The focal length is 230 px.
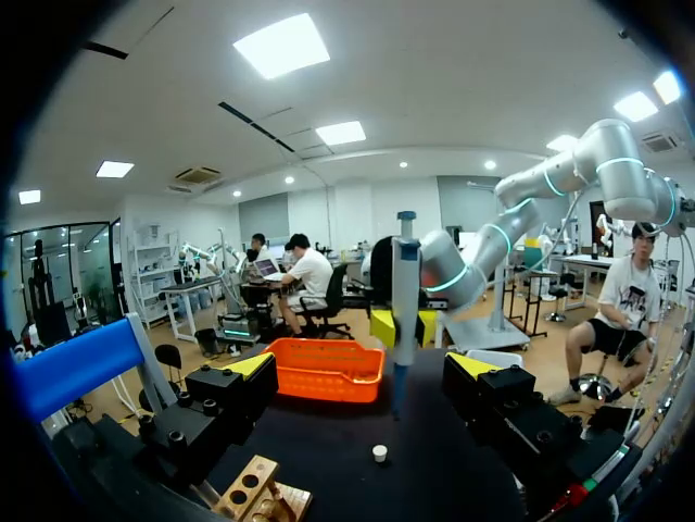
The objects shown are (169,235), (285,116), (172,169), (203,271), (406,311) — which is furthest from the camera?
(203,271)

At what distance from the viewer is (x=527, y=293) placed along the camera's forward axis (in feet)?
11.359

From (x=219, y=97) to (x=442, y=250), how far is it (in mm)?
2384

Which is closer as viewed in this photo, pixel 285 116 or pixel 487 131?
pixel 285 116

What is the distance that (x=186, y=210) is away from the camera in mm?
4105

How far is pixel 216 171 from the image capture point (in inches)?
127.72

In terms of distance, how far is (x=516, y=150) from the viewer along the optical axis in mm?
3006

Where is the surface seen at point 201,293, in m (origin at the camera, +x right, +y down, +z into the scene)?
(-3.424, 0.475, 4.197)

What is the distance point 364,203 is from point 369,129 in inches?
92.42

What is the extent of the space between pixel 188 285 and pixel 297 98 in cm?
273.8

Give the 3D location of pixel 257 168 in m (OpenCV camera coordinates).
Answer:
(-1.831, -1.891, 3.639)

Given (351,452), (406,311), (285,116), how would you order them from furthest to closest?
1. (285,116)
2. (351,452)
3. (406,311)

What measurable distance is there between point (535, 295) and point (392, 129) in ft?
11.360

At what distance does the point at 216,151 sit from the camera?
2.540 metres

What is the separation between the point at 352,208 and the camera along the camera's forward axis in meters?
5.131

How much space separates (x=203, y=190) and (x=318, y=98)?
11.414 ft

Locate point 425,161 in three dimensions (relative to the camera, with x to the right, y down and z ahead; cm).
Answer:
(127.3, -208.1, 389.4)

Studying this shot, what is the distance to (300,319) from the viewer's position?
120.27 inches

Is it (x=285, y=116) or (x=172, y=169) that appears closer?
(x=285, y=116)

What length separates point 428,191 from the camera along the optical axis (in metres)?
4.957

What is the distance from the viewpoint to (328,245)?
5.549 metres

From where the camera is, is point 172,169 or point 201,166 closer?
point 172,169

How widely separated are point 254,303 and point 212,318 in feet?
4.120
